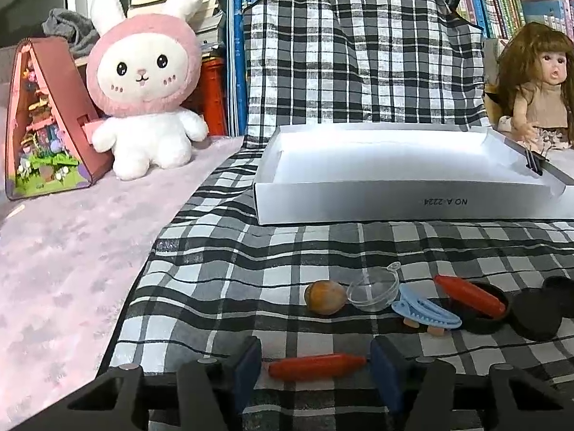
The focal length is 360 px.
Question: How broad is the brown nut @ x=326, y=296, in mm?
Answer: About 23 mm.

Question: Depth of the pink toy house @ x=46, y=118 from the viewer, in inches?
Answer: About 15.4 in.

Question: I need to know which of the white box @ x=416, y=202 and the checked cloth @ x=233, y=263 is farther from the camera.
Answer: The white box.

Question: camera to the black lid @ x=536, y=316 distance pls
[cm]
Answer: About 17.1 cm.

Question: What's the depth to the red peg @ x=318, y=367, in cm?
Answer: About 15.6 cm.

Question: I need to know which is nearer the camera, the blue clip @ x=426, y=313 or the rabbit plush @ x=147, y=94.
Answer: The blue clip.

